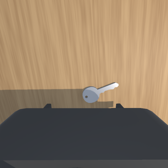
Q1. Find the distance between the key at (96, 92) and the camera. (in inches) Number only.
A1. 6.2

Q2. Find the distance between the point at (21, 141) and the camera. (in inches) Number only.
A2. 2.4

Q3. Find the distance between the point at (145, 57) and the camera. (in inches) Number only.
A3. 5.9

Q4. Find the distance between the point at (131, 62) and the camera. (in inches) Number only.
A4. 5.9

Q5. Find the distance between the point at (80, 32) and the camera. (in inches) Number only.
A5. 5.4

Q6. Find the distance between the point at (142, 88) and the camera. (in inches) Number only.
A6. 6.4

